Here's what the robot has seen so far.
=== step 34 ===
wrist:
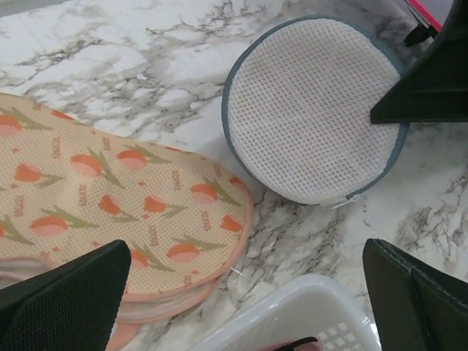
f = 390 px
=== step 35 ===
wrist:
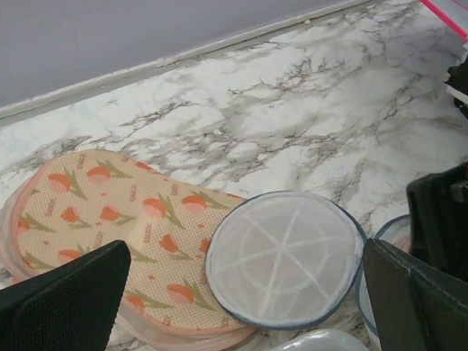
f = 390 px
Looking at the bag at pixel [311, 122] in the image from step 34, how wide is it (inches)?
around 6.5 in

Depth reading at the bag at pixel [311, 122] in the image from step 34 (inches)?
around 13.7 in

